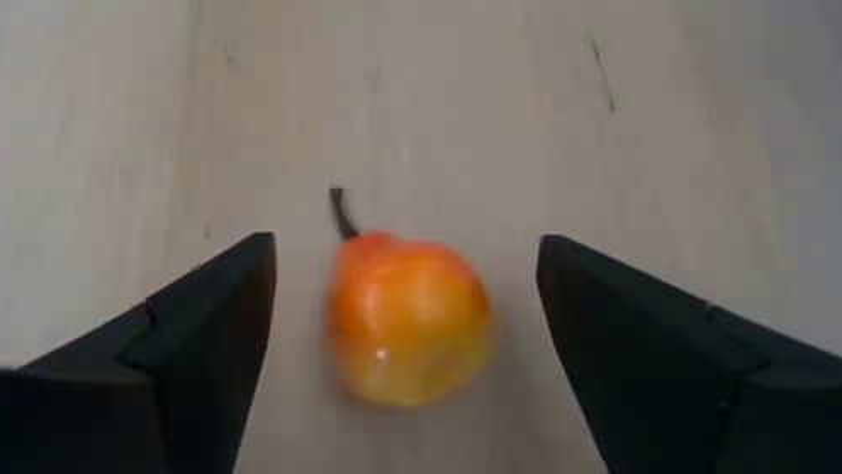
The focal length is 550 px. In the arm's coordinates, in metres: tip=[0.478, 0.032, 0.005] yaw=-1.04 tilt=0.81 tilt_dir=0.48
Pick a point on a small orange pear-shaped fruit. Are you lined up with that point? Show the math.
Small orange pear-shaped fruit: at (408, 316)
Going straight down, the gripper lands at: (414, 260)
Offset right in the image: about -0.003 m
Offset up in the image: about -0.012 m
Image right, in the arm's axes = (cos(yaw), sin(yaw)) = (cos(-1.04), sin(-1.04)) = (0.506, -0.862)
Image up, in the arm's axes = (-sin(yaw), cos(yaw)) = (0.862, 0.506)
Move = offset right * image right + offset up * image up = -0.003 * (0.506, -0.862) + (-0.012) * (0.862, 0.506) = (-0.012, -0.003) m
Target = tip + move = (0.478, 0.032) + (-0.012, -0.003) = (0.466, 0.029) m
Length of the move = sqrt((-0.012)^2 + (-0.003)^2) = 0.012 m
Lined up (within 0.02 m)? 0.012 < 0.02, so yes
